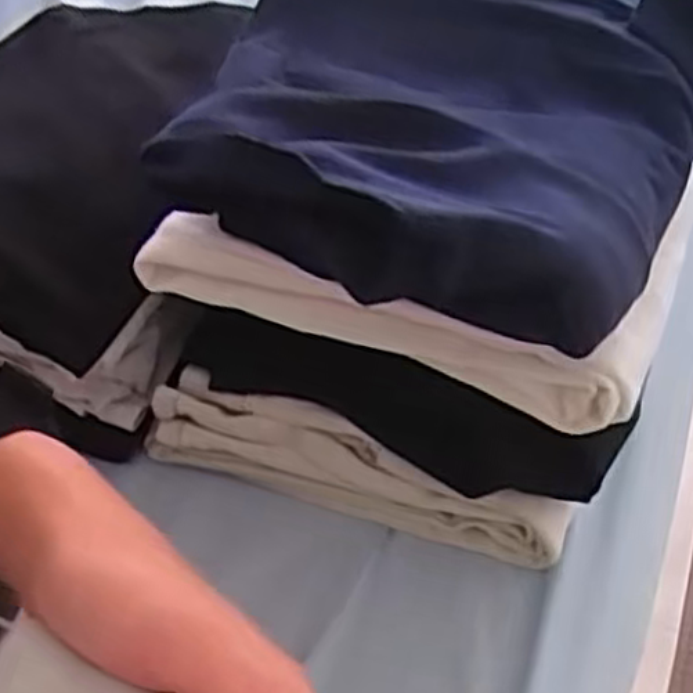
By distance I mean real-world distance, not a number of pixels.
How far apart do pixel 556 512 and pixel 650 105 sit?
0.207 m

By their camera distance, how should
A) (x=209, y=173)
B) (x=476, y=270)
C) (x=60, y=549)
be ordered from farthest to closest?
(x=209, y=173) → (x=476, y=270) → (x=60, y=549)

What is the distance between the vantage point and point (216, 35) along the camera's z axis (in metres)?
0.640

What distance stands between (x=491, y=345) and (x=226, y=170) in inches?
5.55

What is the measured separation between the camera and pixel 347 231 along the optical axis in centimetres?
40.4

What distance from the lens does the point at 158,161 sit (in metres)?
0.449

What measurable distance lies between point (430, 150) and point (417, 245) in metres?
0.051

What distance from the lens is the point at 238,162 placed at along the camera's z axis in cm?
41.9

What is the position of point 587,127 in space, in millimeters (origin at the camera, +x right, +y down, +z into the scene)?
(112, -101, 465)

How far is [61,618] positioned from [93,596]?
0.068 feet

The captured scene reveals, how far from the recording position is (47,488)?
1.046ft

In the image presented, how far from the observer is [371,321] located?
475mm

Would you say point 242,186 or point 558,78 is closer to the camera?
point 242,186

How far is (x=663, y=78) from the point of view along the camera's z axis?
0.490 m

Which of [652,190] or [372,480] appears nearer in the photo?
[652,190]

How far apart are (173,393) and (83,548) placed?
0.901 feet

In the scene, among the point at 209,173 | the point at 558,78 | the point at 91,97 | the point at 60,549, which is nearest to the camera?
the point at 60,549

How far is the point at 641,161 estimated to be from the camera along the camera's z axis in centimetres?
45.6

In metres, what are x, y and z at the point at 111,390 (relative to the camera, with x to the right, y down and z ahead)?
(-0.133, 0.026, 0.577)

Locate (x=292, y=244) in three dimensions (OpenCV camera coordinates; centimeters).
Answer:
(-2.3, -4.4, 44.3)

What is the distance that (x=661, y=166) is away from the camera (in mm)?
458

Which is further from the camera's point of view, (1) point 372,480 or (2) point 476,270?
(1) point 372,480

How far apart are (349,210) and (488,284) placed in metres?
0.062
